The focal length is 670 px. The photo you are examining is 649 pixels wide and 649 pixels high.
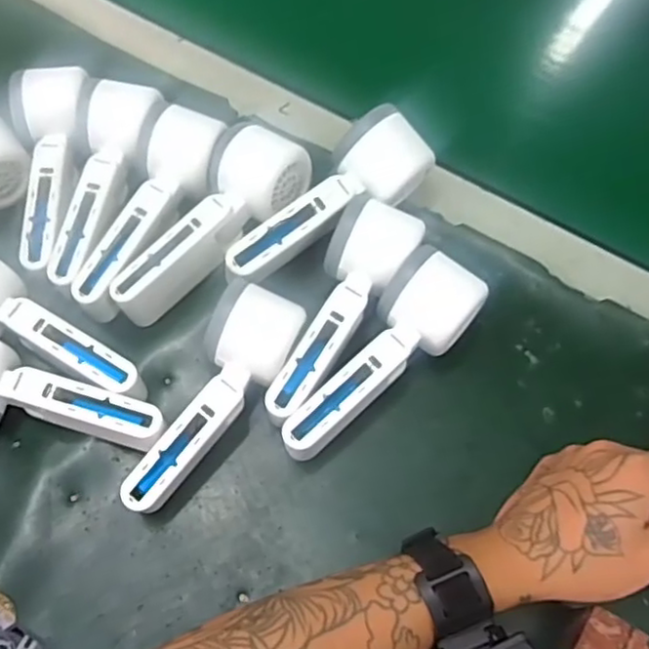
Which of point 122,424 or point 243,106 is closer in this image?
point 122,424

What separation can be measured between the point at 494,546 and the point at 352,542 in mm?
92

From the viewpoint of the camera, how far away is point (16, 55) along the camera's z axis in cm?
59.3

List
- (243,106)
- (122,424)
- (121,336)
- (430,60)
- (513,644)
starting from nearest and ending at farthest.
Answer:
(513,644) → (122,424) → (121,336) → (243,106) → (430,60)

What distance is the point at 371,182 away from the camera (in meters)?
0.49

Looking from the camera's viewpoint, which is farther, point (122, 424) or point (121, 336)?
point (121, 336)

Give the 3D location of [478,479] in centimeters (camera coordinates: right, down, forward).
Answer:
(10.0, 10.4, 44.1)

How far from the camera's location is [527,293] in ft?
1.62

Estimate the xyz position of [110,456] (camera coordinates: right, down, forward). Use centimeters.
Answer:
(-14.7, 9.1, 44.2)

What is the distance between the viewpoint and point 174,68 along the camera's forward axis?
1.926ft

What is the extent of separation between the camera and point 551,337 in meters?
0.49

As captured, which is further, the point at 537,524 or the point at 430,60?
the point at 430,60

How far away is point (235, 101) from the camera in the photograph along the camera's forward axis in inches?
22.50

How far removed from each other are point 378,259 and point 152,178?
0.561 feet

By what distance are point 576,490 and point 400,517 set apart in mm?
108

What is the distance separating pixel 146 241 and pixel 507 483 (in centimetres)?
29.3

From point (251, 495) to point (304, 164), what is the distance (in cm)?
23.5

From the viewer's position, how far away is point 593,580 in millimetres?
361

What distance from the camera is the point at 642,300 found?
19.83 inches

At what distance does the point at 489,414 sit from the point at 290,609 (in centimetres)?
19.7

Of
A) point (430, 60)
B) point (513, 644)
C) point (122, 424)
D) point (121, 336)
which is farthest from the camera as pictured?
point (430, 60)

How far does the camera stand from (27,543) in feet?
1.35

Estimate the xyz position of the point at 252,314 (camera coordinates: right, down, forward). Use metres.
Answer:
(-0.048, -0.004, 0.442)
